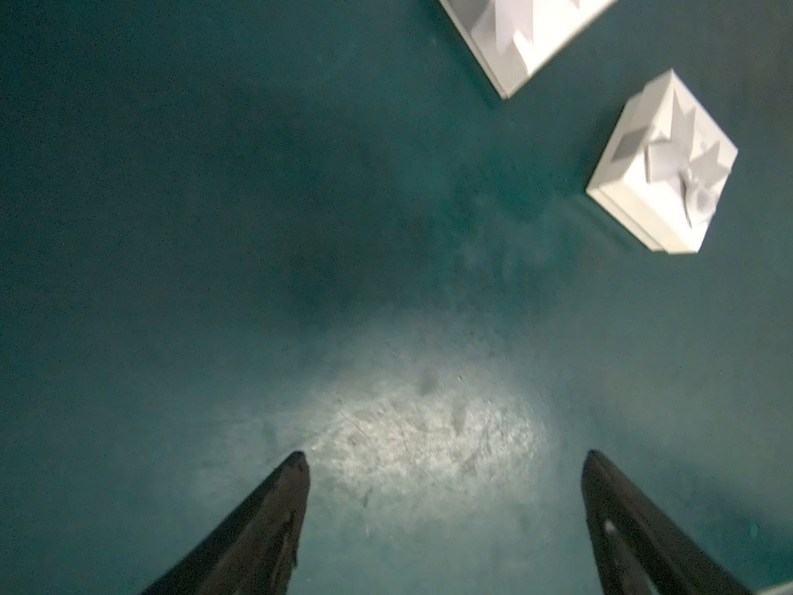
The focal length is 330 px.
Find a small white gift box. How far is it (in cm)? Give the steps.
Pixel: (664, 166)
Opposite edges: (611, 136), (722, 188)
Size in the image = sqrt((722 - 611)**2 + (188 - 136)**2) = 123 px
Real size ~ 7.9 cm
Distance from the camera = focal length * real size / size in the image = 330 * 7.9 / 123 = 21.2 cm
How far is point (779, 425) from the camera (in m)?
0.296
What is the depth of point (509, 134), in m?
0.202
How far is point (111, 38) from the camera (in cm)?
14.1
